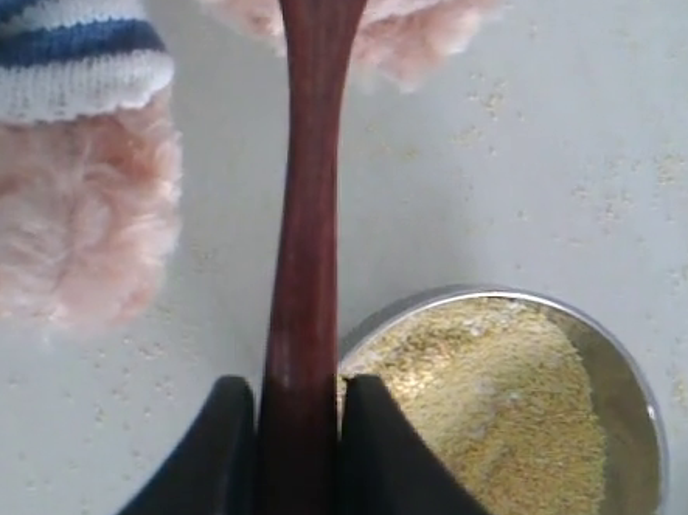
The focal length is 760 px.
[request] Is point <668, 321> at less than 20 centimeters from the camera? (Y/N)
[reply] N
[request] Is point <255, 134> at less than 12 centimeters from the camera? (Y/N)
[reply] N
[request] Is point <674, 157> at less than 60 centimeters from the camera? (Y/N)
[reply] Y
